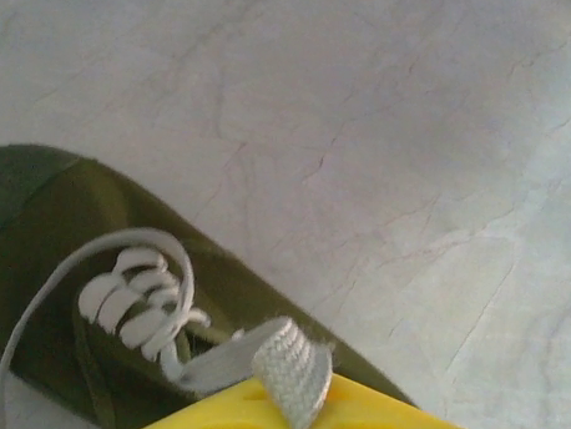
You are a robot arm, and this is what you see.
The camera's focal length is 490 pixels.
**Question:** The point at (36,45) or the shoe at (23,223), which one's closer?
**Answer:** the shoe at (23,223)

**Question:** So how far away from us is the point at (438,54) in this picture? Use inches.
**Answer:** approximately 17 in

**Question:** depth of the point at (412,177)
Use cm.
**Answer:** approximately 35 cm

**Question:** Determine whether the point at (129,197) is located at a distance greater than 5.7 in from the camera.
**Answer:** yes

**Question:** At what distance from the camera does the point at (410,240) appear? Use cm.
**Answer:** approximately 32 cm

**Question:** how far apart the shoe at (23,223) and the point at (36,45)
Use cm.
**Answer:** approximately 15 cm

